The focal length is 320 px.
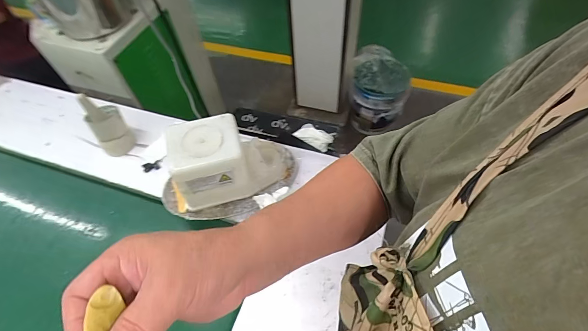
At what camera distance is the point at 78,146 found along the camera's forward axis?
36.32 inches

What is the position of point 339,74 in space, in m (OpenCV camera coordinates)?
(0.246, -0.494, 1.712)

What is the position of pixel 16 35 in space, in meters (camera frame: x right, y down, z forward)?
(-1.055, -0.494, 1.202)

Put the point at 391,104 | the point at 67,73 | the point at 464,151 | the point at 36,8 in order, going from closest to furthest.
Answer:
the point at 464,151 → the point at 36,8 → the point at 67,73 → the point at 391,104

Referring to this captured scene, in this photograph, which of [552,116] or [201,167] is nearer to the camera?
[552,116]

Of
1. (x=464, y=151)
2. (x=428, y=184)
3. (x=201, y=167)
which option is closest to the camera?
(x=464, y=151)

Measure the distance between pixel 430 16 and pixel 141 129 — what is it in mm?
2348

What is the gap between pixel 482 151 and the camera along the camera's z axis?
23.5 cm

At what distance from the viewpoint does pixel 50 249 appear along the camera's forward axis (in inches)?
31.73

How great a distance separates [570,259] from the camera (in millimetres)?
149

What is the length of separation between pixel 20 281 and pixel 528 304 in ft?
3.159

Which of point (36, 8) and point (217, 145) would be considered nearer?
point (217, 145)

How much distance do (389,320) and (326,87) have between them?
62.72 inches

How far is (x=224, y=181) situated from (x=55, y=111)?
727mm

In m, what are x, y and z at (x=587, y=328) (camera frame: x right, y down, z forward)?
(0.124, 0.069, 0.134)

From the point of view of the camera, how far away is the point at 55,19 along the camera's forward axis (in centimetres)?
105.5

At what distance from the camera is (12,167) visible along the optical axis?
100.4 centimetres

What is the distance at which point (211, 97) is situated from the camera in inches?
68.46

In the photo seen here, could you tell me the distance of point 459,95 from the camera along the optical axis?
6.467 ft

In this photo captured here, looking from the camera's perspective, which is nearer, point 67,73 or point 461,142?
point 461,142

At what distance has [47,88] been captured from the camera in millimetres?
1085

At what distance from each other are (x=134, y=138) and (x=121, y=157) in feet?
0.231

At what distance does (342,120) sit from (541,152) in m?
1.618
